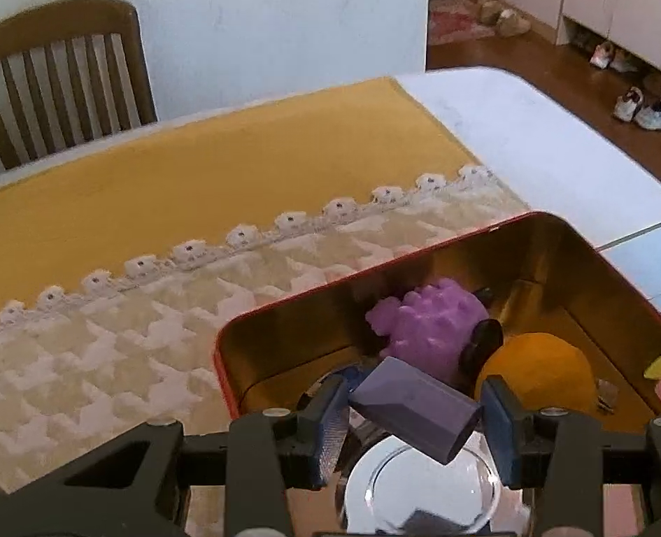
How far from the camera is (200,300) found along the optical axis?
307mm

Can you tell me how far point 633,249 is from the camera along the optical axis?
31.0cm

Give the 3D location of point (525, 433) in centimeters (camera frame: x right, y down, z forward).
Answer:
(3.9, 3.4, 9.7)

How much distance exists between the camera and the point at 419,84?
47.4cm

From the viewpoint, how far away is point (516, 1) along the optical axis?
7.958ft

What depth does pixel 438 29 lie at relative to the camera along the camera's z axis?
7.853 feet

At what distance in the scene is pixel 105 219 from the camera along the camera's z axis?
367mm

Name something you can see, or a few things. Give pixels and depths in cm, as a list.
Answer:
- dark purple plastic block [416,418]: 13.7 cm

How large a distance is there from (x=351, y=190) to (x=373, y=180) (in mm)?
19

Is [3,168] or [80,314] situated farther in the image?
[3,168]

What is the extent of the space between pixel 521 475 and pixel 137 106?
968 millimetres

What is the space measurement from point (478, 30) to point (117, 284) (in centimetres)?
256.0

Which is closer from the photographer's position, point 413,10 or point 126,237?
point 126,237

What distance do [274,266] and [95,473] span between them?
0.24 m

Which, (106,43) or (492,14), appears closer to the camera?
(106,43)

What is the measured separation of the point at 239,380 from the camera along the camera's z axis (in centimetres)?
23.1

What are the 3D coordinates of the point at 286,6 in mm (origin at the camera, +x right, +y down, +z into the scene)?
(-113, -567, 1041)

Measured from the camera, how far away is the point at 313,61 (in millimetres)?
1160
